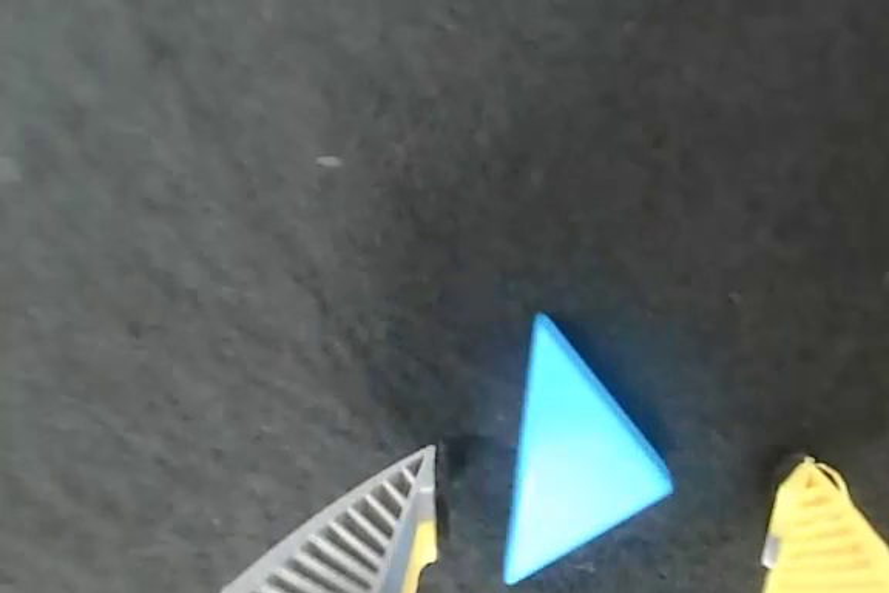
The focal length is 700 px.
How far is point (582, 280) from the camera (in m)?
0.11
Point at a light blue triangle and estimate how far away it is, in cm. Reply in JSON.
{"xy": [578, 448], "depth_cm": 11.1}
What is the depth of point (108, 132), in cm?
10.2
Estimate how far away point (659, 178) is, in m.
0.10
